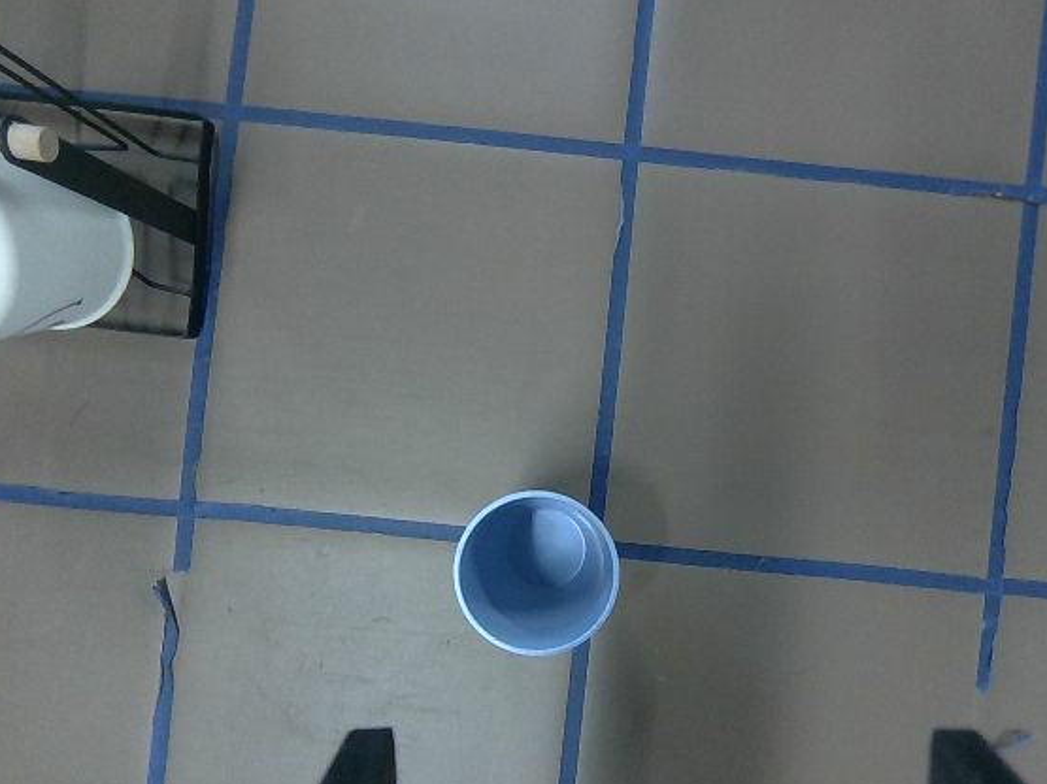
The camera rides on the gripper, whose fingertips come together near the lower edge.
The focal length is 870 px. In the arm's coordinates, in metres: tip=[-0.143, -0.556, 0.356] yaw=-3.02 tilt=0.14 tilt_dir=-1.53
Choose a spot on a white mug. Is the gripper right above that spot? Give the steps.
White mug: pixel (46, 264)
Going straight down, the gripper lands at: (611, 565)
Offset right in the image ~ -0.249 m
Offset up in the image ~ 0.145 m
Image right, in the arm's axes = (cos(yaw), sin(yaw)) = (cos(-3.02), sin(-3.02)) = (-0.993, -0.121)
Image up, in the arm's axes = (-sin(yaw), cos(yaw)) = (0.121, -0.993)
Move = offset right * image right + offset up * image up = -0.249 * (-0.993, -0.121) + 0.145 * (0.121, -0.993) = (0.265, -0.114) m
Goal = tip + move = (-0.143, -0.556) + (0.265, -0.114) = (0.122, -0.670) m
Length of the move = sqrt(0.265**2 + (-0.114)**2) = 0.288 m
Lined up (within 0.02 m)? 0.288 >= 0.02, so no
